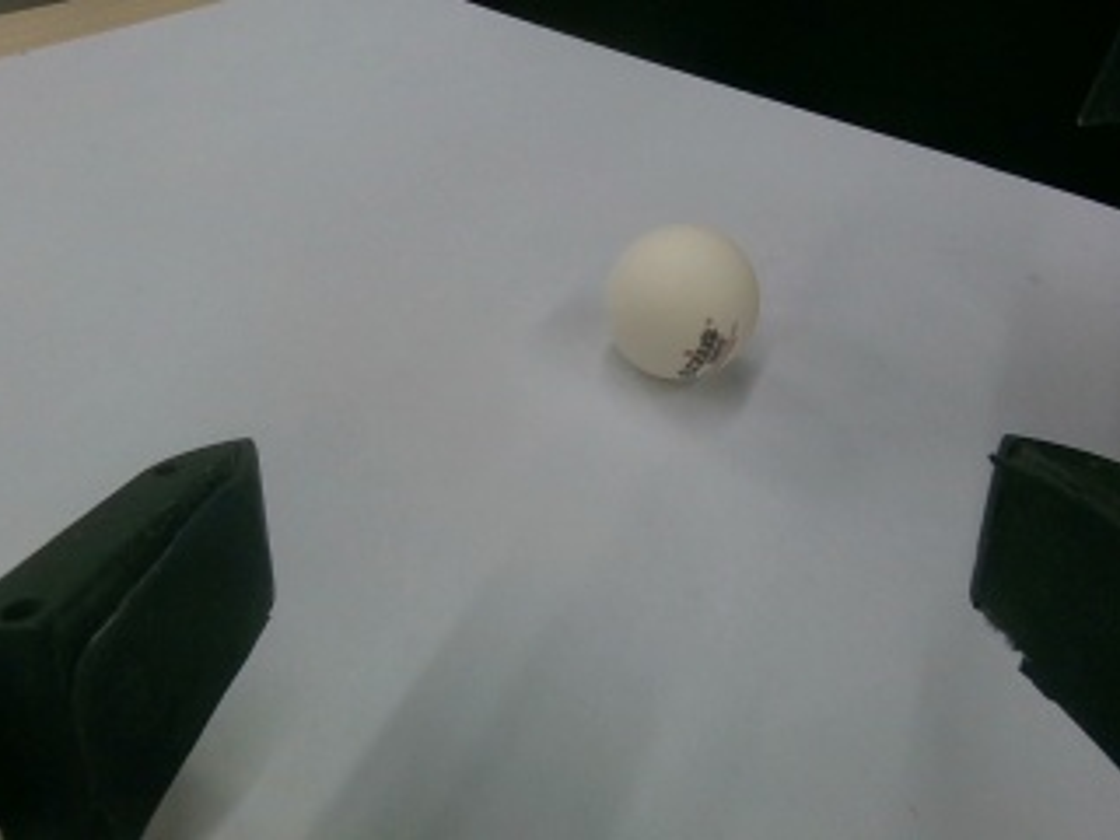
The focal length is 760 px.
I'd like to know the width of the white table tennis ball at <684, 285>. No need to be exact. Say it as you would aloud.
Four centimetres
